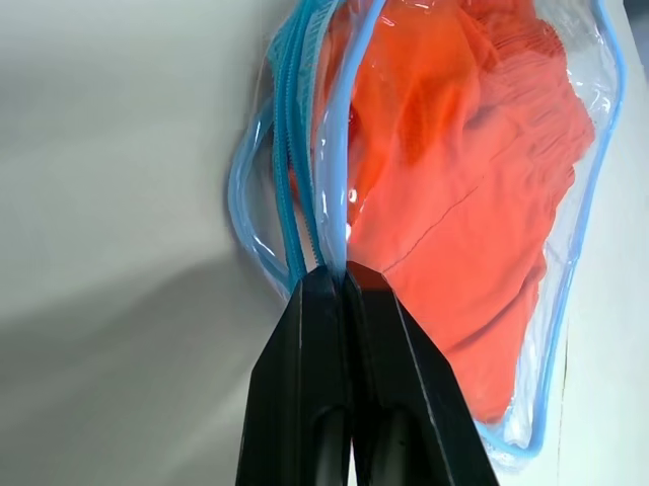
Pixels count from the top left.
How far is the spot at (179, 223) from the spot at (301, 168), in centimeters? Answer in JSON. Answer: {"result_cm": 3.9}
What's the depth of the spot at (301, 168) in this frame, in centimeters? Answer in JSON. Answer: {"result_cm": 9.2}
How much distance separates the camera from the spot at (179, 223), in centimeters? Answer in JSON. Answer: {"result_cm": 10.8}
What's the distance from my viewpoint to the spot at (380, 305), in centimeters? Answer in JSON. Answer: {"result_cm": 7.2}
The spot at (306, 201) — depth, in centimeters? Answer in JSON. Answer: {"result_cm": 9.2}
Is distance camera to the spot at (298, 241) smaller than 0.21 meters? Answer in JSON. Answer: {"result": true}
